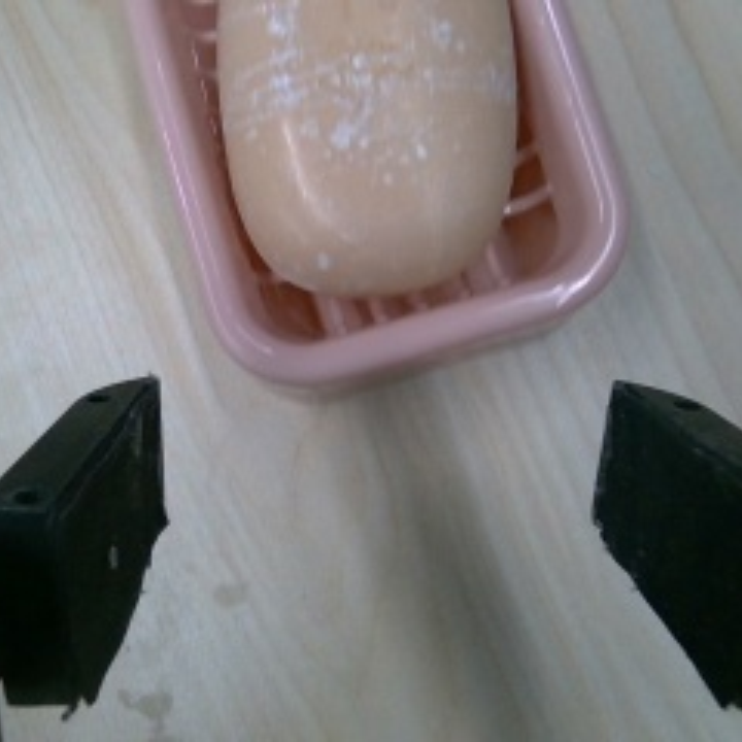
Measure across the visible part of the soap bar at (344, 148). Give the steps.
Physical size: about 5.5 cm
Edge pixels: (227, 148), (514, 148)
Apparent size = 514 - 227 = 287 px
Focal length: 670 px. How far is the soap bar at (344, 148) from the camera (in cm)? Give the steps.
Distance = focal length * physical size / apparent size = 670 * 5.5 / 287 = 12.8 cm
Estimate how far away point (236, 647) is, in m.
0.16
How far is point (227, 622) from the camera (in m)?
0.16
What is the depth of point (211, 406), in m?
0.16
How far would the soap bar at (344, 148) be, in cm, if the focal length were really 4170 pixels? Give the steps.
Distance = focal length * physical size / apparent size = 4170 * 5.5 / 287 = 79.9 cm
